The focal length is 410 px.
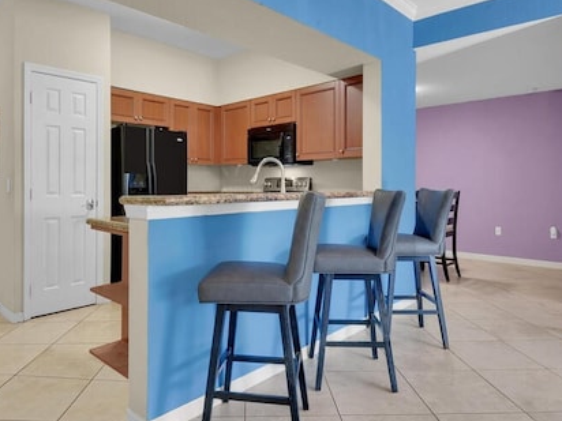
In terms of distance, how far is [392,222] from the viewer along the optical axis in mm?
2112

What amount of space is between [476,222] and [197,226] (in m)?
5.50

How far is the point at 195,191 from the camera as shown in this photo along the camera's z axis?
16.7ft

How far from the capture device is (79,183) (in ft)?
11.4

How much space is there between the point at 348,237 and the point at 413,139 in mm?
1360

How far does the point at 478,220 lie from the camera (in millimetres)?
6254

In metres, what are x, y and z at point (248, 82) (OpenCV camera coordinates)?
(-0.39, -1.54, 4.78)

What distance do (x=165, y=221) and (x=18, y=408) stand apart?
121cm

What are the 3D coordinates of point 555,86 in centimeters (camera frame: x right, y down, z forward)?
(336, -154, 518)

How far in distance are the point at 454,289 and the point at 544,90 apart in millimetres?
3043

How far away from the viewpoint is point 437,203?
2.86m

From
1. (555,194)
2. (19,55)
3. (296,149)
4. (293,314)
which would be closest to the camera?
(293,314)

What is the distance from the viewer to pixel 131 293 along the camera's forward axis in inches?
69.8

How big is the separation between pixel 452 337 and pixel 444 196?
1022 mm

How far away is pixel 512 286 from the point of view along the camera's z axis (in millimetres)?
4612

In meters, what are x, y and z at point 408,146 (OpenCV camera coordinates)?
(1.11, -0.57, 3.64)

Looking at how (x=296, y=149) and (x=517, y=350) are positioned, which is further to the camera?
(x=296, y=149)

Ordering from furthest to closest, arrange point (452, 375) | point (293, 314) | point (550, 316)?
point (550, 316) > point (452, 375) > point (293, 314)

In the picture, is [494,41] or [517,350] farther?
[494,41]

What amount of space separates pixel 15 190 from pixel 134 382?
85.5 inches

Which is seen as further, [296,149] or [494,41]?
[296,149]

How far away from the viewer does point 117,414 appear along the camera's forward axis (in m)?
1.91

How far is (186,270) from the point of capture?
5.97 feet
